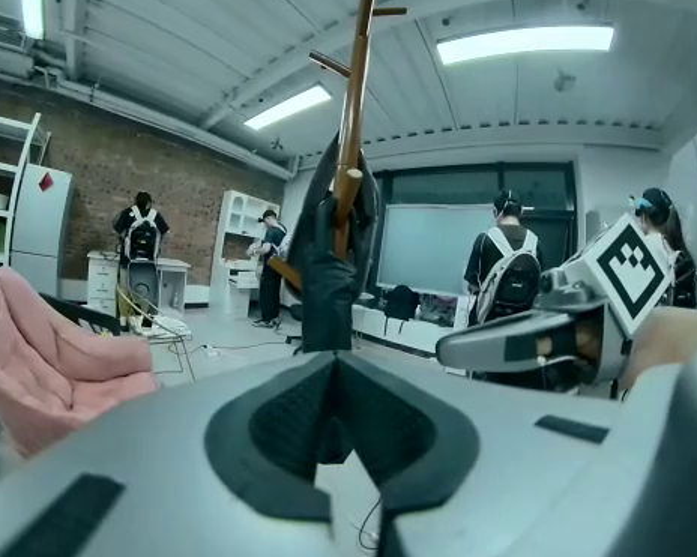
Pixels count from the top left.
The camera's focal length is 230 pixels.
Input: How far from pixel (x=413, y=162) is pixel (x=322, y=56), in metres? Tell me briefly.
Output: Estimated: 3.02 metres.
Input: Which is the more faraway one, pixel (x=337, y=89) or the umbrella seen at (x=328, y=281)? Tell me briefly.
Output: Probably pixel (x=337, y=89).
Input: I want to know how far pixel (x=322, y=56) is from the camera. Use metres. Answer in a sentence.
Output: The camera is 0.29 metres from pixel (x=322, y=56).
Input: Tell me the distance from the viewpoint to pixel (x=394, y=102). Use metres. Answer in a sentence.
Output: It's about 2.01 metres away.
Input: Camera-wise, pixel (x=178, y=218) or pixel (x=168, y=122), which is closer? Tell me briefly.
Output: Going with pixel (x=168, y=122).
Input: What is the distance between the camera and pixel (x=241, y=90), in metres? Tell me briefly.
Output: Close to 1.76 metres.
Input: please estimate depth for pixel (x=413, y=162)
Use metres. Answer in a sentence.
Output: It's roughly 2.87 metres from the lens.
